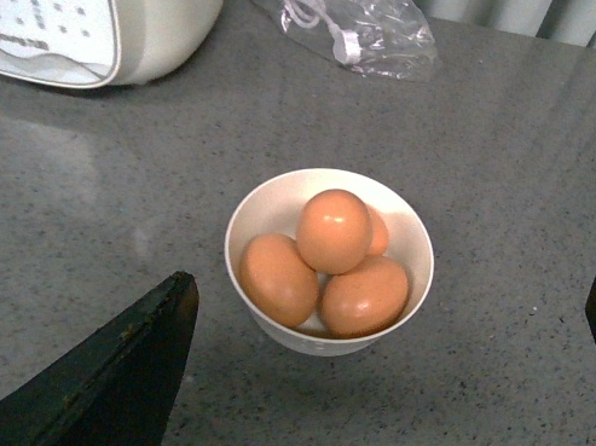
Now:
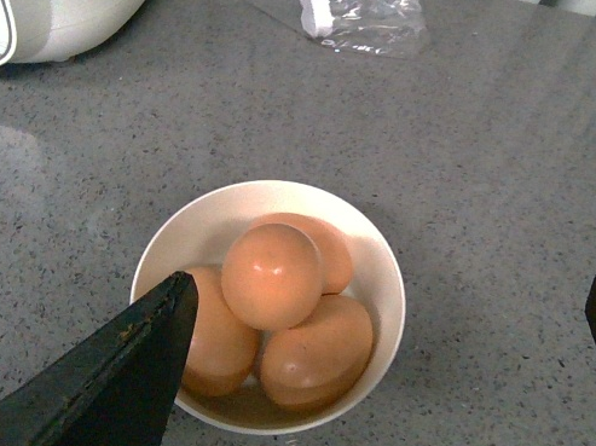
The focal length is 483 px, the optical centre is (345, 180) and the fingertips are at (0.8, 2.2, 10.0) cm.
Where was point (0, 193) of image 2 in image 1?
[104, 184]
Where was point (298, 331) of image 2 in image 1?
[351, 276]
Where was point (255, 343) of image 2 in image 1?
[318, 287]
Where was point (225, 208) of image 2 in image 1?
[287, 190]
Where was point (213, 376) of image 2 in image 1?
[287, 305]
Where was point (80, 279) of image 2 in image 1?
[171, 248]
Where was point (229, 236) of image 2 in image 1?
[289, 213]
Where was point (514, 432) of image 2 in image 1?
[523, 369]
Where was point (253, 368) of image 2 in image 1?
[316, 306]
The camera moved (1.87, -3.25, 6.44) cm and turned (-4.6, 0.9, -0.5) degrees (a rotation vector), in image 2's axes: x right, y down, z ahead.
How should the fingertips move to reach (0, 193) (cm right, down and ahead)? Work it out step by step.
In image 1: (104, 184)
Lens distortion: small
With the camera's turn undone = (104, 184) rotated by (4.6, -0.9, 0.5) degrees = (94, 143)
Parallax in x = 94 - 0 = 94 px
Pixels from centre = 94 - 345 = -251 px
Depth = (focal length × move right - pixels from centre × move ahead) / parallax = (483 × 1.87 - (-251) × 6.44) / 94 = (903.21 - (-1616.44)) / 94 = 2519.65 / 94 = 26.8 cm
Right of the camera ≈ -19.4 cm
Down from the camera ≈ 0.7 cm
Offset = (right, down, depth) - fingertips = (-19.4, 0.7, 26.8) - (0.8, 2.2, 10.0) = (-20.2, -1.5, 16.8) cm
Would the fingertips close on that exact spot? no
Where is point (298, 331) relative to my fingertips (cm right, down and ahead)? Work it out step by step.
In image 1: (351, 276)
Lens distortion: small
With the camera's turn undone = (351, 276) rotated by (4.6, -0.9, 0.5) degrees = (343, 236)
Parallax in y = 236 - 331 = -95 px
Pixels from centre = 236 - 180 = 56 px
Depth = (focal length × move down - pixels from centre × move ahead) / parallax = (483 × (-3.25) - 56 × 6.44) / (-95) = (-1569.75 - 360.64) / (-95) = -1930.39 / (-95) = 20.3 cm
Right of the camera = (x - centre x) × depth / focal length = (298 - 345) × 20.3 / 483 = -2.0 cm
Down from the camera = (y - centre y) × depth / focal length = (331 - 180) × 20.3 / 483 = 6.3 cm
Offset = (right, down, depth) - fingertips = (-2.0, 6.3, 20.3) - (0.8, 2.2, 10.0) = (-2.8, 4.1, 10.3) cm
Would the fingertips close on that exact spot? no
